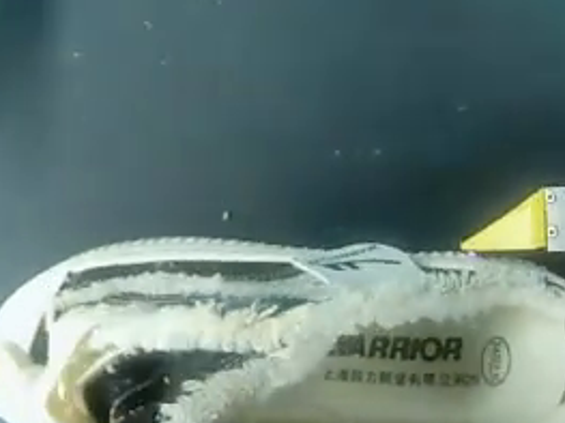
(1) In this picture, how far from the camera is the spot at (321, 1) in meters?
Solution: I'd say 0.199 m.
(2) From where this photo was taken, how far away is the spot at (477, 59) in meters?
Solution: About 0.181 m.
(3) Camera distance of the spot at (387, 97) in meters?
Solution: The camera is 0.189 m from the spot at (387, 97).
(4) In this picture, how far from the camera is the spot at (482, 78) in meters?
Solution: Somewhere near 0.180 m.
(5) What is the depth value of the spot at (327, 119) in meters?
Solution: 0.195 m or so.
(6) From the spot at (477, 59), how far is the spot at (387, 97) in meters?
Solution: They're about 0.047 m apart.
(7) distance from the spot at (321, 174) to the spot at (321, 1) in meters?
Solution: Looks like 0.083 m.
